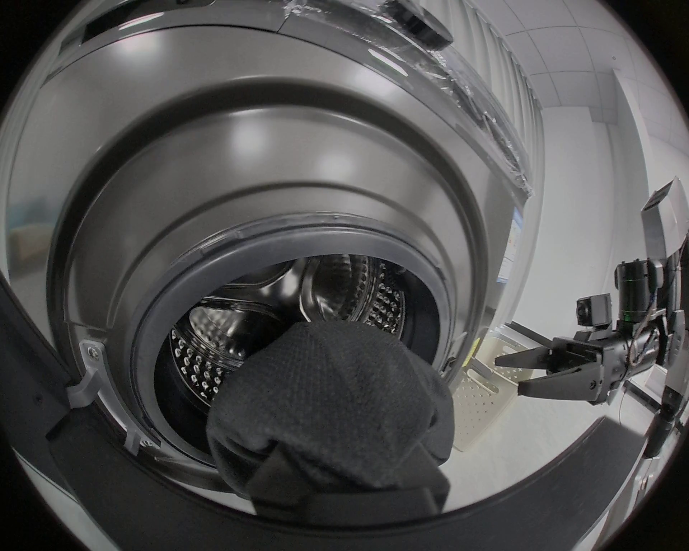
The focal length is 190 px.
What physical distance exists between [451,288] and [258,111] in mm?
213

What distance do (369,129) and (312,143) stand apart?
1.40 inches

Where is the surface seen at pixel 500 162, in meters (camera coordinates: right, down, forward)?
(0.168, -0.121, 0.143)

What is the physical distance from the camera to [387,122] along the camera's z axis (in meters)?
0.09

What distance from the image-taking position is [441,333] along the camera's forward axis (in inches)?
7.48

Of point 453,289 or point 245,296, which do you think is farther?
point 245,296

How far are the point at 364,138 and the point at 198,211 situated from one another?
9.6cm

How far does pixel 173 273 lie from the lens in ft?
0.23

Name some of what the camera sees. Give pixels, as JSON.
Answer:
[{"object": "drum", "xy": [345, 282]}]

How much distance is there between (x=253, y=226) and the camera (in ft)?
0.27

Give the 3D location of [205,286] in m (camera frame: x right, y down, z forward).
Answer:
(-0.068, 0.005, 0.078)

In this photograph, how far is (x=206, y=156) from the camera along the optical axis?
0.06 metres

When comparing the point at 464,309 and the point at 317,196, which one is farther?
the point at 464,309

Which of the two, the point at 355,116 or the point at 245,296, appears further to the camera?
the point at 245,296

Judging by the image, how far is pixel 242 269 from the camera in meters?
0.09

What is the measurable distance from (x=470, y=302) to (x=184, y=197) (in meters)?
0.28

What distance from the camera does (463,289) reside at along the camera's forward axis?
7.44 inches

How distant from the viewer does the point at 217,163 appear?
6.8 centimetres
